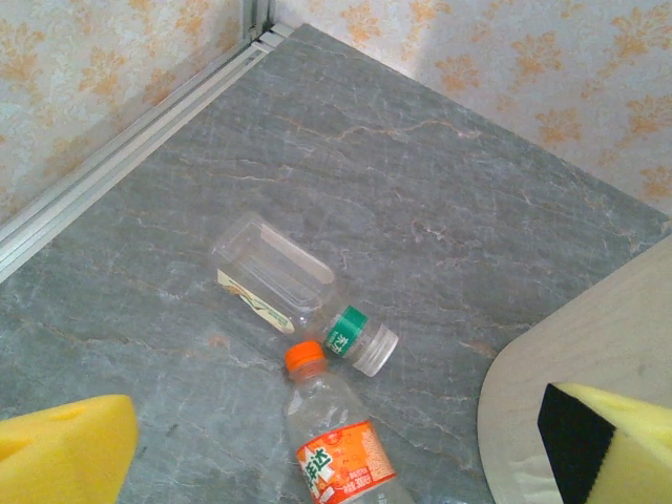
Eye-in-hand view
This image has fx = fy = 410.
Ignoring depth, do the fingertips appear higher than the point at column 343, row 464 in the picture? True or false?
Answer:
True
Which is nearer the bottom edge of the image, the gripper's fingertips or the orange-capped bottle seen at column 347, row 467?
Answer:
The orange-capped bottle seen at column 347, row 467
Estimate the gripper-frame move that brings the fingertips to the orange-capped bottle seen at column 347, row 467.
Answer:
Right by 0.7 cm / down by 16.6 cm / forward by 10.8 cm
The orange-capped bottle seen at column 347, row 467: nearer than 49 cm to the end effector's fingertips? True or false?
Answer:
True
